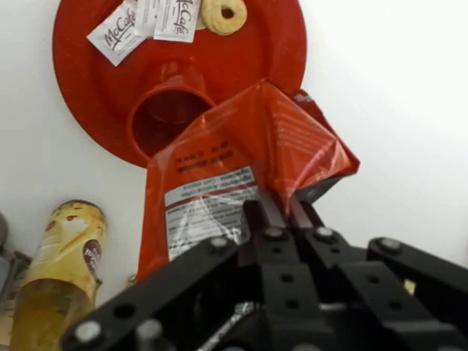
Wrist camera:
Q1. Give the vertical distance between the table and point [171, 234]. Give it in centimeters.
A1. approx. 28.5 cm

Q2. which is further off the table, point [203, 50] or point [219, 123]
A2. point [219, 123]

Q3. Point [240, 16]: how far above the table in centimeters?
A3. approx. 1.6 cm

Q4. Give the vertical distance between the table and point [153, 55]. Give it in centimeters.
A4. approx. 0.0 cm

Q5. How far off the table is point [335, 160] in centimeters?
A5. approx. 27.4 cm

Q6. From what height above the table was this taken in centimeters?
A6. approx. 41.3 cm

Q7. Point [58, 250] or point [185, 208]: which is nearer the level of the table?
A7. point [58, 250]

